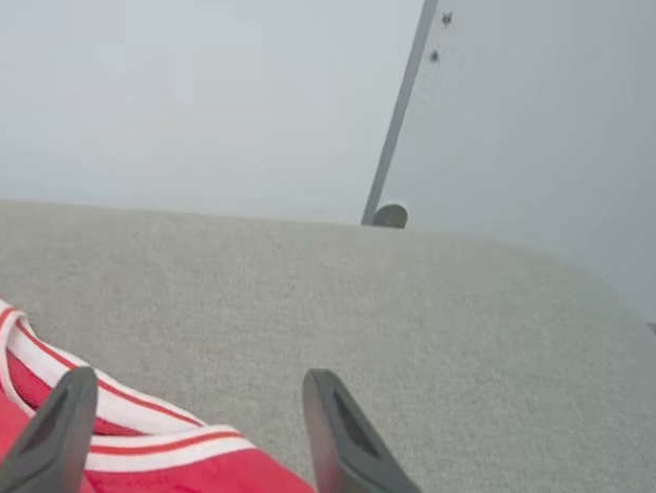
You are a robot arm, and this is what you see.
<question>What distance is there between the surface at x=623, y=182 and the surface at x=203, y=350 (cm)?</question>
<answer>Best guess: 65.5 centimeters.</answer>
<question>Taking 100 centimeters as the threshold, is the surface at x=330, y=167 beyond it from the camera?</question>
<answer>No</answer>
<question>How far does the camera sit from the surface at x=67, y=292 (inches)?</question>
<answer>12.2 inches, roughly.</answer>
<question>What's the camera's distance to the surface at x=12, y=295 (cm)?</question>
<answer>It's roughly 29.6 centimeters from the lens.</answer>
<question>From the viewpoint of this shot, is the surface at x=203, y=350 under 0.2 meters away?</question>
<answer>No</answer>
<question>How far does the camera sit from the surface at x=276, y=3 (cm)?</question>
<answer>Estimated at 52.5 centimeters.</answer>
